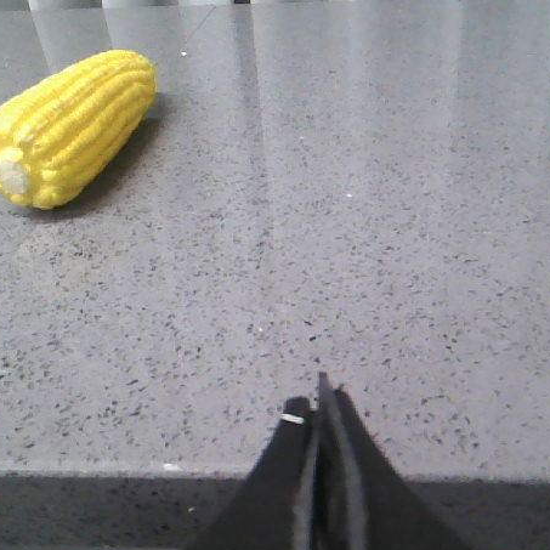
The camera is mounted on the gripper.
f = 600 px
What is the distance that the fingertips are from the corn? (in centimeters) Answer: About 22.2 cm straight-line.
